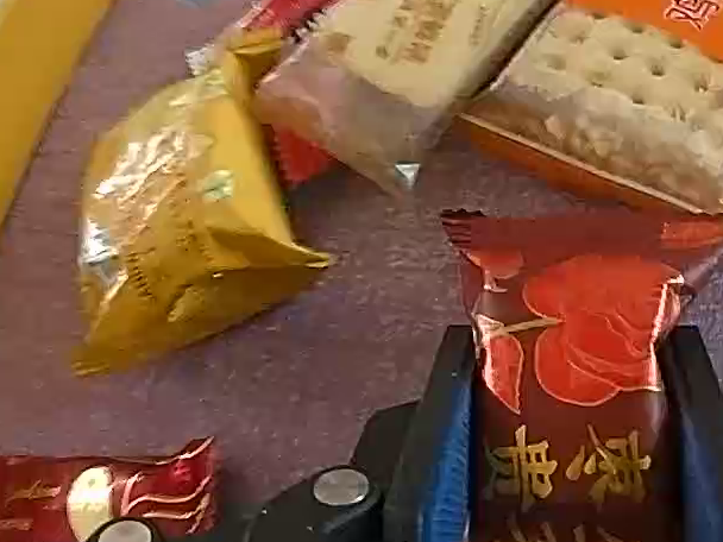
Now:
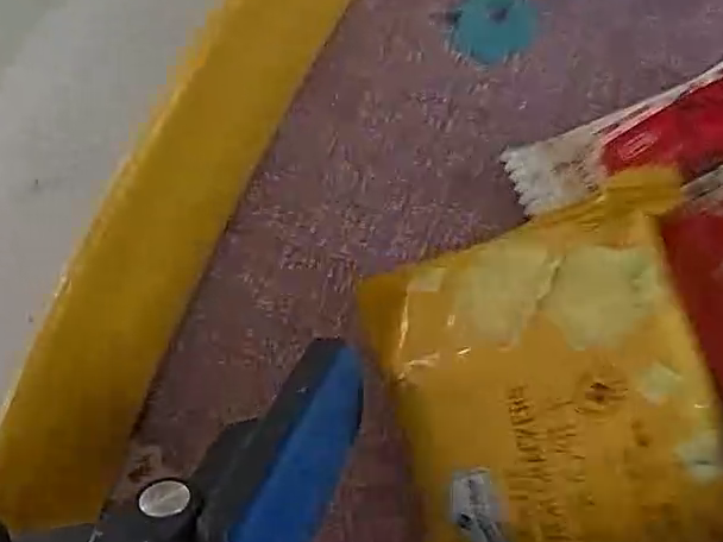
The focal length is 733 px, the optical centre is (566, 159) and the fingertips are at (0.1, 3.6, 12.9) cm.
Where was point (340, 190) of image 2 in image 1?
[98, 110]
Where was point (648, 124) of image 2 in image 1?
[272, 3]
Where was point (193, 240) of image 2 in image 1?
[2, 166]
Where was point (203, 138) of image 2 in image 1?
out of view
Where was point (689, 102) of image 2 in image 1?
out of view
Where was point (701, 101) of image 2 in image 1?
out of view
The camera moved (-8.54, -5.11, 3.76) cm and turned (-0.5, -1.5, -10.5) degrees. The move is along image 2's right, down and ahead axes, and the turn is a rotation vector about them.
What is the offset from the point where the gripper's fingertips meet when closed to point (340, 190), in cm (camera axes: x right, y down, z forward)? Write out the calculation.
Match in image 1: (98, 110)
Lens distortion: too large to triangulate
Depth by eye: about 16.5 cm
Right of the camera: about -5.3 cm
Down from the camera: about 0.7 cm
Offset = (right, down, depth) - fingertips = (-5.3, 0.7, 16.5) - (0.1, 3.6, 12.9) = (-5.4, -2.9, 3.6) cm
Is that point where the fingertips would close? no
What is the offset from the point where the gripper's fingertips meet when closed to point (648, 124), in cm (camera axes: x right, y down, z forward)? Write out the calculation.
Match in image 1: (272, 3)
Lens distortion: too large to triangulate
Depth by eye: about 15.4 cm
Right of the camera = (x - centre x) * depth / focal length = (648 - 566) * 15.4 / 733 = 1.7 cm
Down from the camera = (y - centre y) * depth / focal length = (124 - 159) * 15.4 / 733 = -0.7 cm
Offset = (right, down, depth) - fingertips = (1.7, -0.7, 15.4) - (0.1, 3.6, 12.9) = (1.6, -4.3, 2.5) cm
Is that point where the fingertips would close? no
